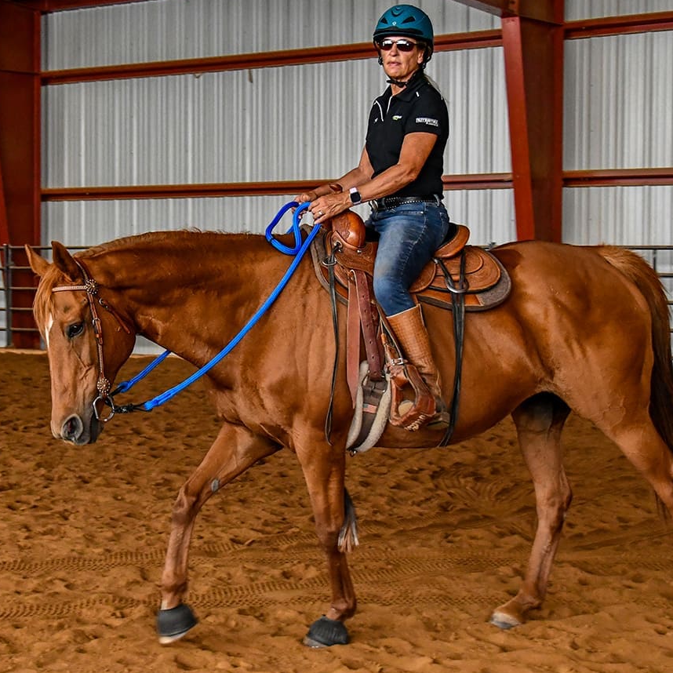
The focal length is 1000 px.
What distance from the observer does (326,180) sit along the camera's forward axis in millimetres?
12854

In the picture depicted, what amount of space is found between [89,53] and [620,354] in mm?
12212

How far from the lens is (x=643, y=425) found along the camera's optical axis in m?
4.32

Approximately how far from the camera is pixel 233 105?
13.6 metres

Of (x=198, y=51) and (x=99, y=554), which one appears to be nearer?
(x=99, y=554)

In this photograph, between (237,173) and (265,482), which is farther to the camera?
(237,173)

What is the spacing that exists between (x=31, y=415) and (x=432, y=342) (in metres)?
5.92

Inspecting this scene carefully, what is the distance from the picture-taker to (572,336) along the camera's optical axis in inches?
170

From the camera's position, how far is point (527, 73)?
35.6ft

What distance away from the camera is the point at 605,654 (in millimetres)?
3773

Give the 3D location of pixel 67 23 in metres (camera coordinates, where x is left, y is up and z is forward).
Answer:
(3.98, 4.62, 14.81)

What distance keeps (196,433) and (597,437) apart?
3.31 metres

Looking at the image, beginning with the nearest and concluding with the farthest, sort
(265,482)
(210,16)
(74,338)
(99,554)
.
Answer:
(74,338)
(99,554)
(265,482)
(210,16)

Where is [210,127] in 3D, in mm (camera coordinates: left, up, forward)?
(1740, 2891, 13835)

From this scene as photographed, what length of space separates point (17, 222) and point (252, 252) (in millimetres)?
11678

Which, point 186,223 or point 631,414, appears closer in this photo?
point 631,414

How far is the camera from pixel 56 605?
14.7 ft

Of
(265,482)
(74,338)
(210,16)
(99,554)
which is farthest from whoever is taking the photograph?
(210,16)

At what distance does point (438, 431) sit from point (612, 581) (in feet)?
4.20

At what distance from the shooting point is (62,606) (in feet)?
14.6

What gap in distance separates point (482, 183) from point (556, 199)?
0.99 metres

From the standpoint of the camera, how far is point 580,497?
6.45m

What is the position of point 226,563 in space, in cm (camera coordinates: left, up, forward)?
(56, -115, 510)
